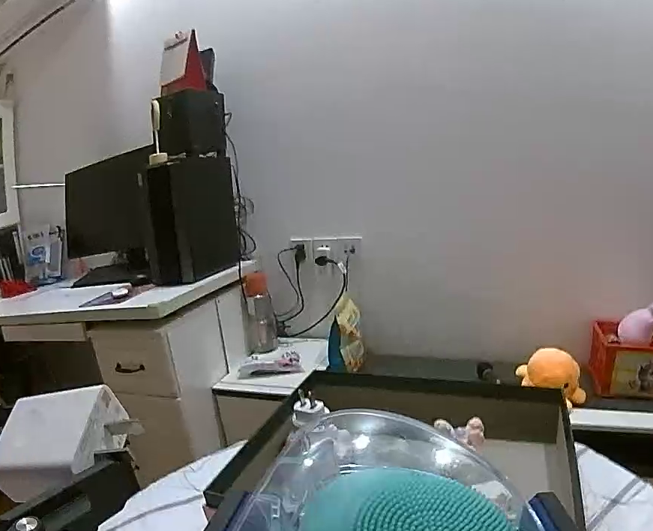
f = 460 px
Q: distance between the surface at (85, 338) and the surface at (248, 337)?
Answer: 0.53 m
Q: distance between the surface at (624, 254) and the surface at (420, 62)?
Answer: 0.83 m
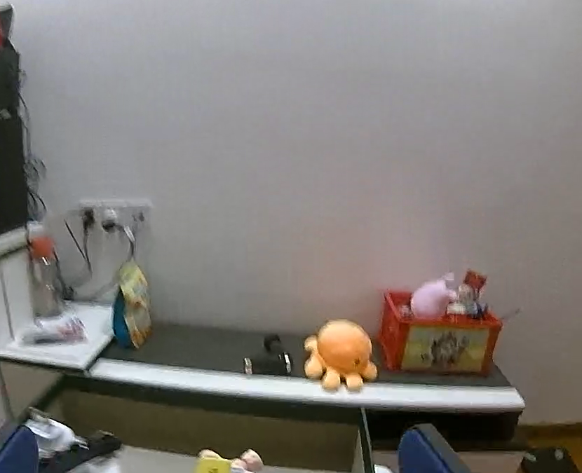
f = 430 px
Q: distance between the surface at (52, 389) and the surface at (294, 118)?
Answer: 1.03 m
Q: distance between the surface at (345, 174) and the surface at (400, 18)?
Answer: 0.52 m
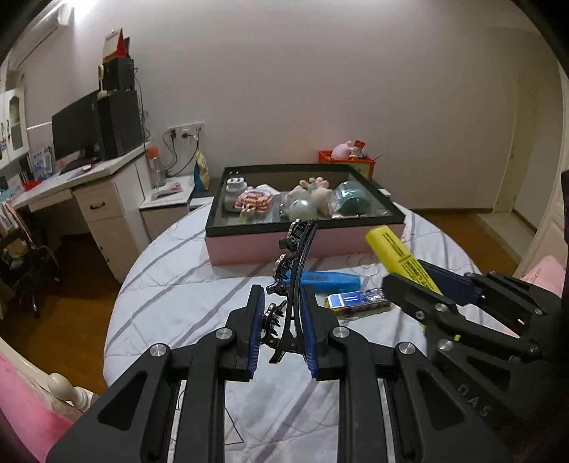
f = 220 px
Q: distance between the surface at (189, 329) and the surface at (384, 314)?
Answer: 0.21 m
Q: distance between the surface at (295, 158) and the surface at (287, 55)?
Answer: 0.69 m
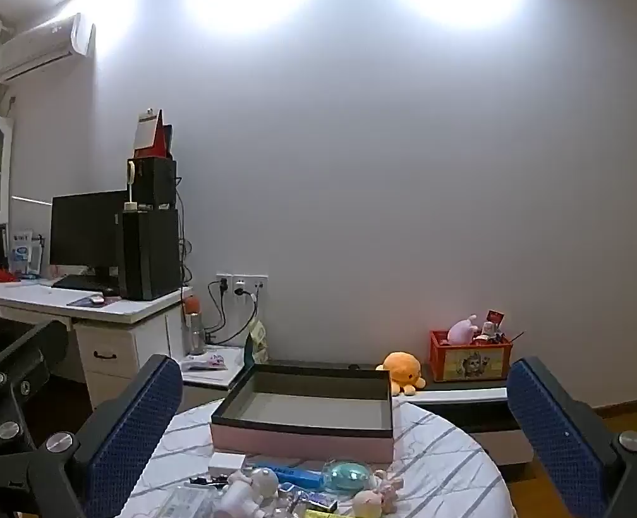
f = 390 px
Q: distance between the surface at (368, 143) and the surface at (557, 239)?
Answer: 0.96 m
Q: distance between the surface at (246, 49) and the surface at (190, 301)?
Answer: 1.19 m
